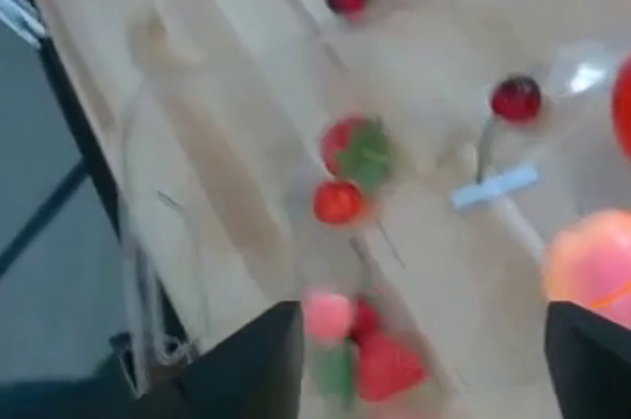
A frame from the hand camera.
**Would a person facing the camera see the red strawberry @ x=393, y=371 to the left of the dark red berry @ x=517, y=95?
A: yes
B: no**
B

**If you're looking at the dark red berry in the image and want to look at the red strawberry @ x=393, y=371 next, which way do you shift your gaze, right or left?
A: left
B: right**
A

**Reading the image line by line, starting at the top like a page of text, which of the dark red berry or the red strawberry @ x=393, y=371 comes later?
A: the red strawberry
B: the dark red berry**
A

